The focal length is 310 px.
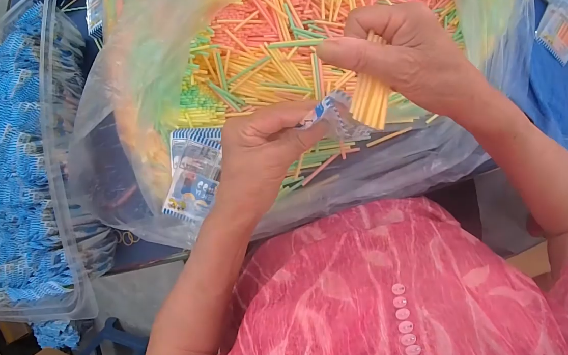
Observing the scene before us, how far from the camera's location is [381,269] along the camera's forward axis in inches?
10.27

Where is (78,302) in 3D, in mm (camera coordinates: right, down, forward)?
(-233, 136, 273)

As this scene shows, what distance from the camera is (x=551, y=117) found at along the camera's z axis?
32.1cm

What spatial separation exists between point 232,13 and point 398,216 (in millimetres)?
301

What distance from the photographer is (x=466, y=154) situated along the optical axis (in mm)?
326

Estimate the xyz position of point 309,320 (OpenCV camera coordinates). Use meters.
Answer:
(0.018, 0.112, 0.228)

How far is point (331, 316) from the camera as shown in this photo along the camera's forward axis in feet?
0.722

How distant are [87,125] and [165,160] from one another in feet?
0.407

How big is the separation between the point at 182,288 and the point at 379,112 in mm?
239

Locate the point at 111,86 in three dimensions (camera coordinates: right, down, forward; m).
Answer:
(-0.157, -0.081, 0.244)

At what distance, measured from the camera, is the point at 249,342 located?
243mm

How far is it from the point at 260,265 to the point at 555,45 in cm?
54.4

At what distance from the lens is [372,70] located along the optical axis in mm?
187

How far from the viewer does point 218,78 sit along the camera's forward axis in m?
0.355

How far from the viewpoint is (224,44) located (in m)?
0.341

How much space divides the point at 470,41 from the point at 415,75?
8.37 inches

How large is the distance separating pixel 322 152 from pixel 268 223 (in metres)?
0.105

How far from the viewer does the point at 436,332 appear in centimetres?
19.2
